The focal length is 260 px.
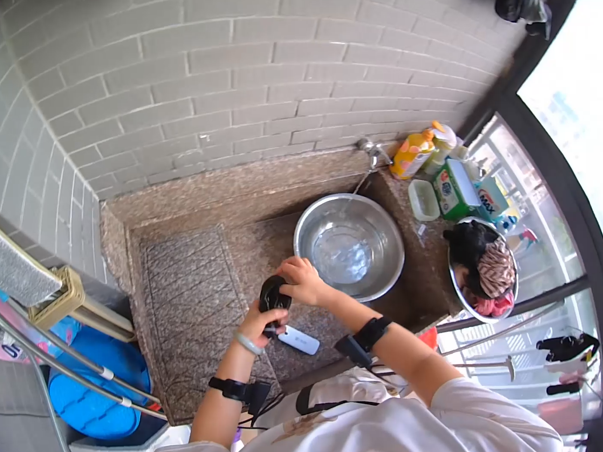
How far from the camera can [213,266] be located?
0.750m

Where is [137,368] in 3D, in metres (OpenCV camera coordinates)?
(-0.498, 0.445, 0.605)

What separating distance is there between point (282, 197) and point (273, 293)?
1.409 ft

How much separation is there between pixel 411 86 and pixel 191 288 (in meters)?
0.822

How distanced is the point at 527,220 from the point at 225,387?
1082 millimetres

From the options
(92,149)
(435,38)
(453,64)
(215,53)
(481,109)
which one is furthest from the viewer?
(481,109)

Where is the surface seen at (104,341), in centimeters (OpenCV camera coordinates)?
(-57.4, 34.7, 55.8)

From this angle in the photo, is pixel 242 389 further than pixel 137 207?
No

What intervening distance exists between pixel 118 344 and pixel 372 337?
71.2 cm

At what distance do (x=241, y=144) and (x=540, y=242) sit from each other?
40.39 inches

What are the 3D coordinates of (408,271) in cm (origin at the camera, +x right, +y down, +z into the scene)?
(37.3, 16.2, 86.2)

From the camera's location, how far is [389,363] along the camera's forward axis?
0.386m

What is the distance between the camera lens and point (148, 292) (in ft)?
2.171

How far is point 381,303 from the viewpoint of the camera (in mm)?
1073

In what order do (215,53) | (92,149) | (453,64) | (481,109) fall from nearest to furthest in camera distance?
(215,53), (92,149), (453,64), (481,109)

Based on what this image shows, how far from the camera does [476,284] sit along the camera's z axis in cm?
65.5

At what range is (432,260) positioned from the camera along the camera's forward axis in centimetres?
76.6

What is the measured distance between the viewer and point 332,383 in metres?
0.447

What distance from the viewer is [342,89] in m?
0.529

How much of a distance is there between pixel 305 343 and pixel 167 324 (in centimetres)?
41.7

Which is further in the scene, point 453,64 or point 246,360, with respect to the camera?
point 453,64

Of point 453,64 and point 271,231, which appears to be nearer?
point 453,64

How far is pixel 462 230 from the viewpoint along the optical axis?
660mm
